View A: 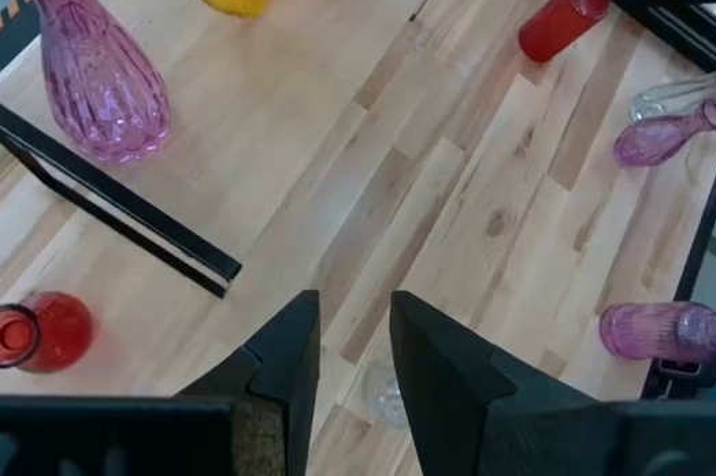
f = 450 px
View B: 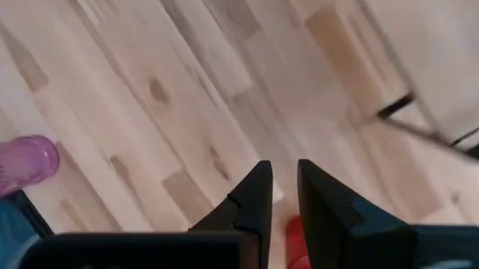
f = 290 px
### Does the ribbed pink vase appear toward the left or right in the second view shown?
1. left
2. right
1. left

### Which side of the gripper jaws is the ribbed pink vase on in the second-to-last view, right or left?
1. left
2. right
1. left

